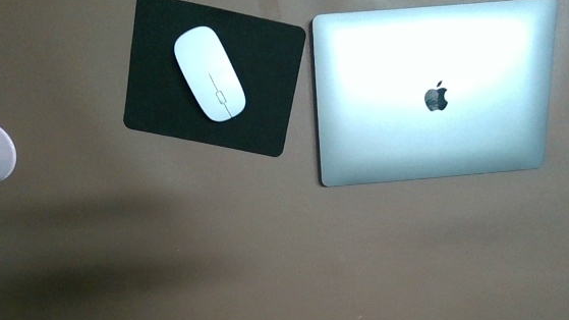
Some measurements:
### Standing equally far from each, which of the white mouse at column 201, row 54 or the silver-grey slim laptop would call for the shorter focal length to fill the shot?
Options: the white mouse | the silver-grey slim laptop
the silver-grey slim laptop

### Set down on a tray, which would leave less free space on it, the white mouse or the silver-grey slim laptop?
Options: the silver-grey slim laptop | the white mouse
the silver-grey slim laptop

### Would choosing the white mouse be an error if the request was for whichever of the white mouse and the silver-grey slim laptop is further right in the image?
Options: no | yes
yes

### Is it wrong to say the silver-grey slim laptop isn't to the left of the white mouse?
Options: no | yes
no

